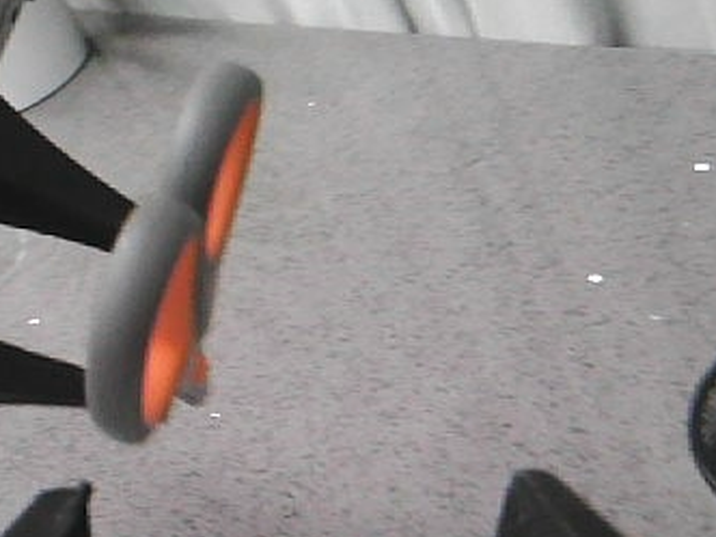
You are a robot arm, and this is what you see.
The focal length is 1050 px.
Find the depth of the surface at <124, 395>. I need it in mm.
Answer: 180
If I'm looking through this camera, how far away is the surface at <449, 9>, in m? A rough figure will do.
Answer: 0.81
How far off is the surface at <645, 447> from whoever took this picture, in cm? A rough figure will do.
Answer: 47
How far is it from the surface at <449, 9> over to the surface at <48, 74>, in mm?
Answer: 447
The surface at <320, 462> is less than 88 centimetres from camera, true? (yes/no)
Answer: Yes.
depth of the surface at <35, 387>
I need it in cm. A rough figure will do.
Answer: 24
